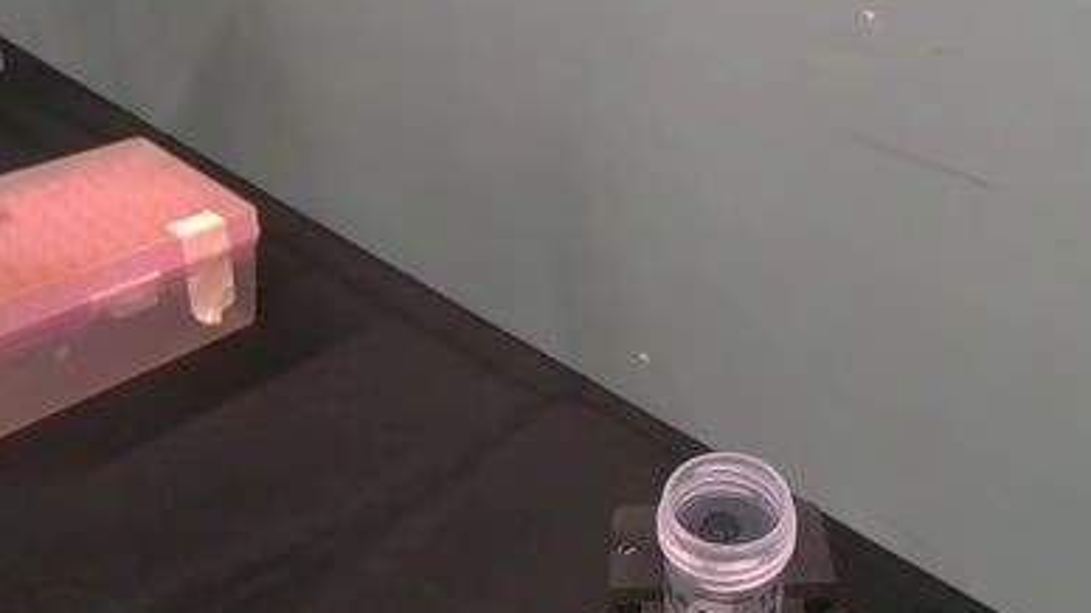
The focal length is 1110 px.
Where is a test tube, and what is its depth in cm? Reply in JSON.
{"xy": [724, 521], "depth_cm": 14.6}
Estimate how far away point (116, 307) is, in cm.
39.0
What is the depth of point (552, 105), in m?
0.893
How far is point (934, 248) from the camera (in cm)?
74.2
